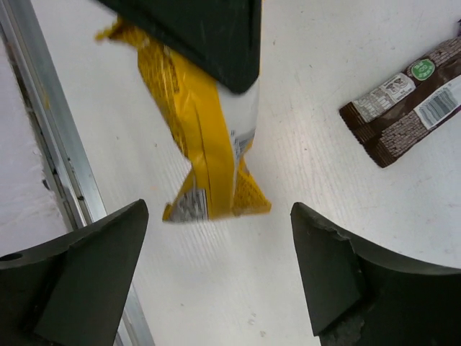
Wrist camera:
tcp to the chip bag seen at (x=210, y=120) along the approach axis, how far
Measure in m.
About 0.009 m.

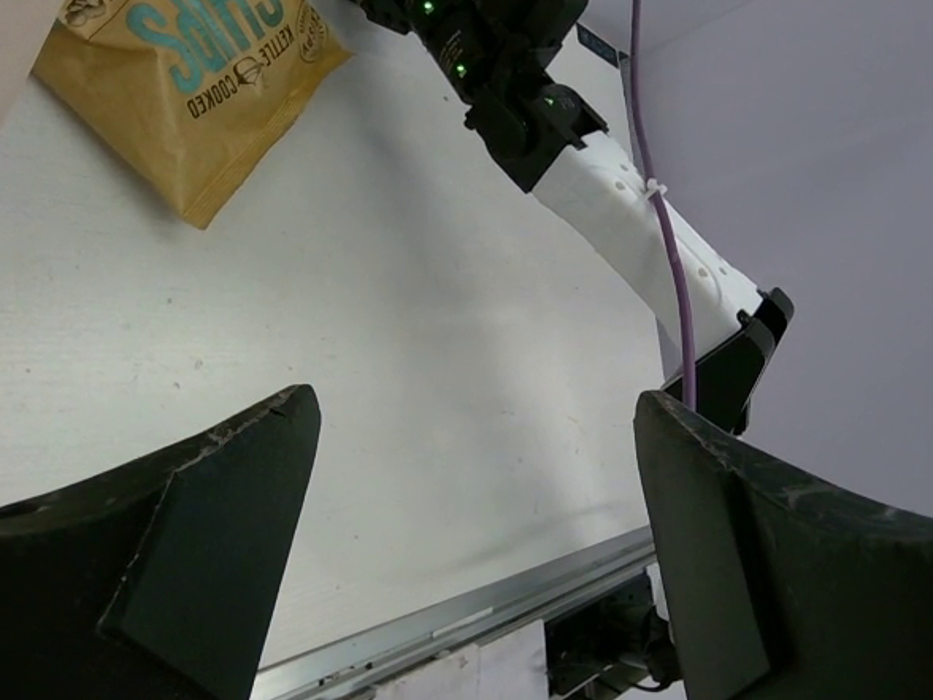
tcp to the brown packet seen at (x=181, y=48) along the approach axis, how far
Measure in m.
About 0.289 m.

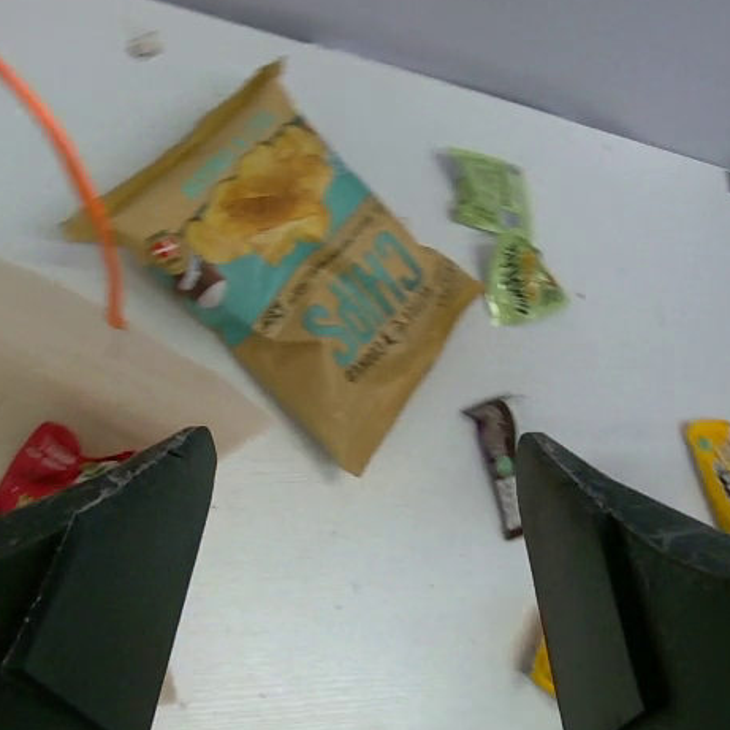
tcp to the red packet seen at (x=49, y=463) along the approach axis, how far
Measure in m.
About 0.123 m.

